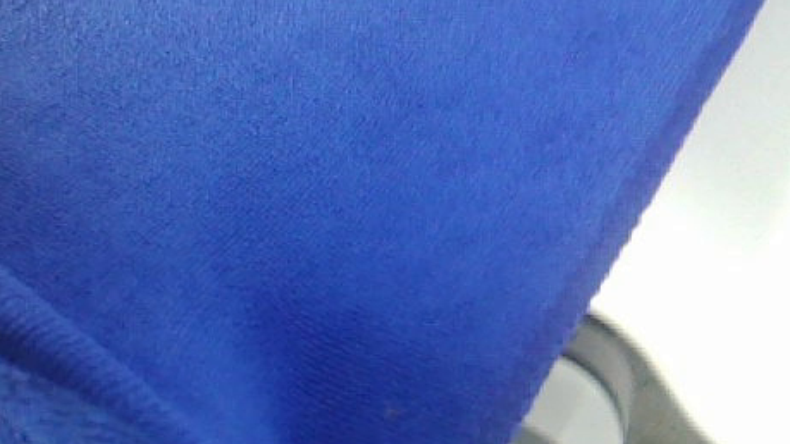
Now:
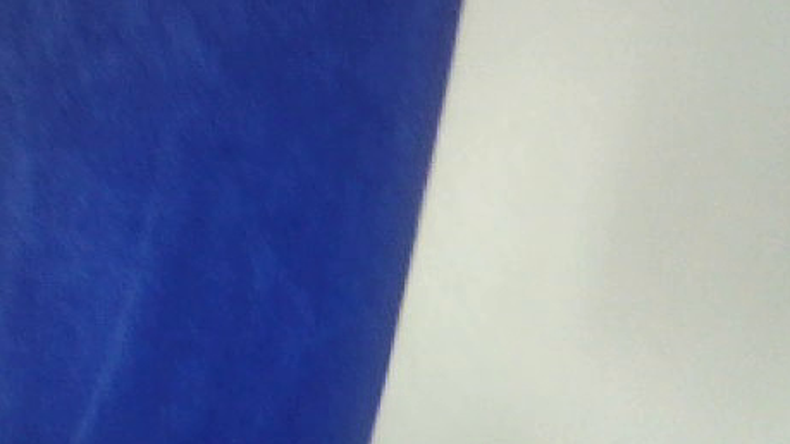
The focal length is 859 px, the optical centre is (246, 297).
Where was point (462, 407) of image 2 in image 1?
out of view
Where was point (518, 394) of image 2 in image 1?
out of view
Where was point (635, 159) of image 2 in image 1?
out of view
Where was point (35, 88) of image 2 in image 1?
out of view
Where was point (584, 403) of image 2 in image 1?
out of view
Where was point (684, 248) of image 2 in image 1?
out of view
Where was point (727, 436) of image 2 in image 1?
out of view
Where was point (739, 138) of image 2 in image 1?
out of view
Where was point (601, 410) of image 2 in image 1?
out of view
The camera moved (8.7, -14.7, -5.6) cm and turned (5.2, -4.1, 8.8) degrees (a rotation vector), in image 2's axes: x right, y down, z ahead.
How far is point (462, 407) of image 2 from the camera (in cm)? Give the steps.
Same point in image 1: out of view, so can't triangulate
Depth ≈ 28.1 cm
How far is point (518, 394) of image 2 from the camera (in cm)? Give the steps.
Same point in image 1: out of view, so can't triangulate
Depth ≈ 27.1 cm
